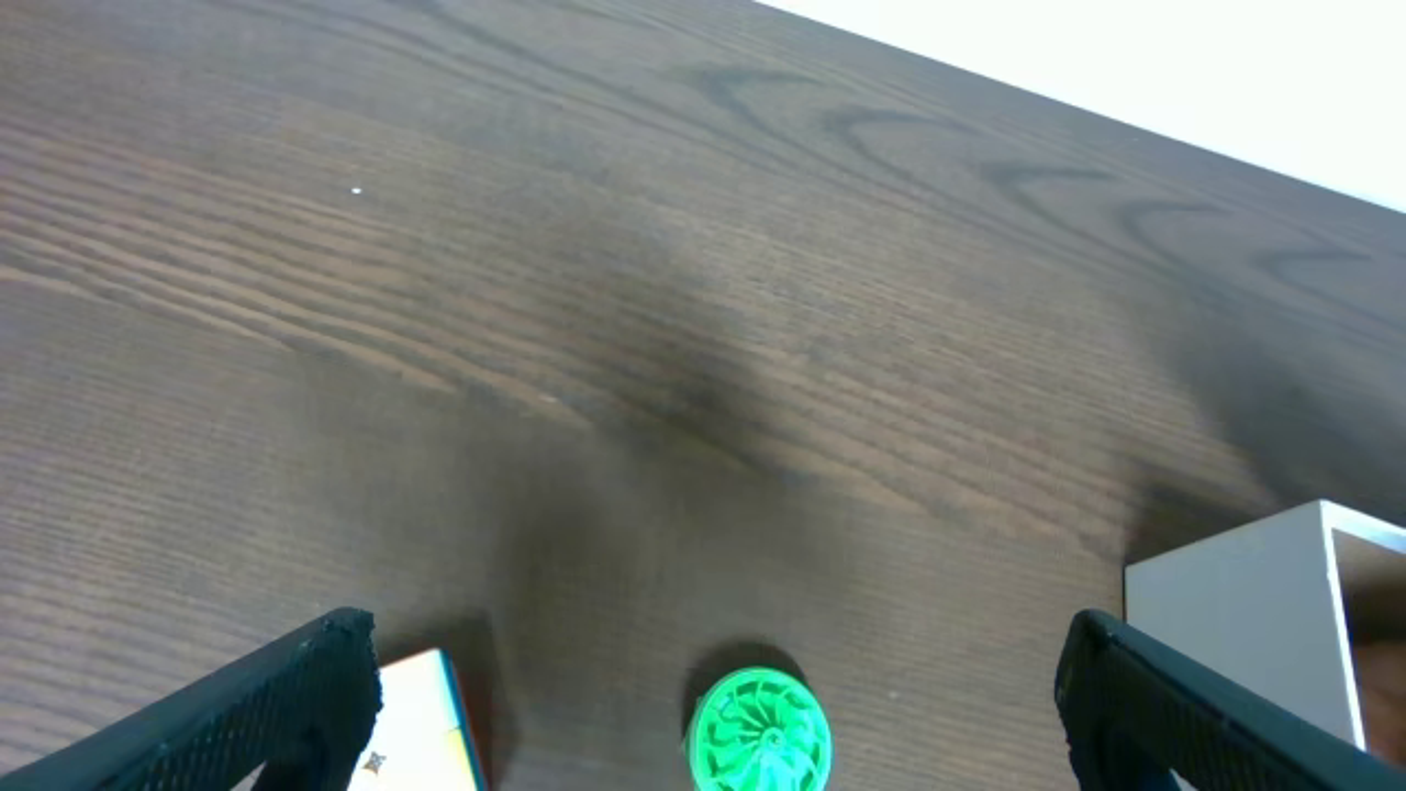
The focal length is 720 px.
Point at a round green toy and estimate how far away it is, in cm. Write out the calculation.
Location: (759, 728)
Endpoints: (690, 729), (827, 729)
Apparent span = 827 − 690 = 137 px
Real span ≈ 5.0 cm
Depth = focal length × real span / apparent span = 720 × 5.0 / 137 = 26.3 cm
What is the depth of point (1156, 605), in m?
0.318
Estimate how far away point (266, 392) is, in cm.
29.8
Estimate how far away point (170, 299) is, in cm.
30.8
